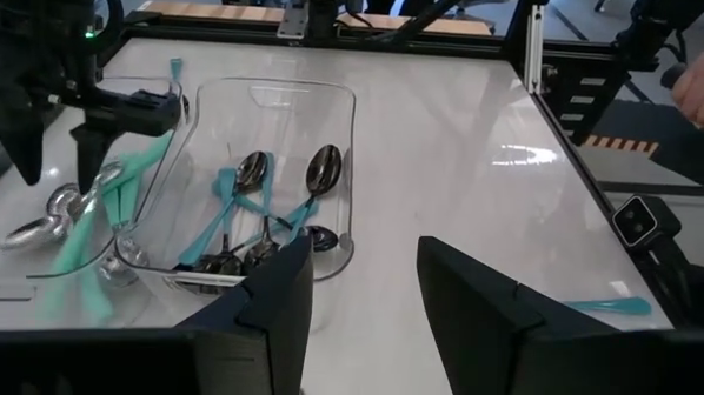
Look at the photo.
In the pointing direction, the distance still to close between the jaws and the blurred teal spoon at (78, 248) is 220mm.
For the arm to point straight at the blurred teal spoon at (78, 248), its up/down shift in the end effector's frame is 123mm down.
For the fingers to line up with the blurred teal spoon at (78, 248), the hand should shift 252mm left.
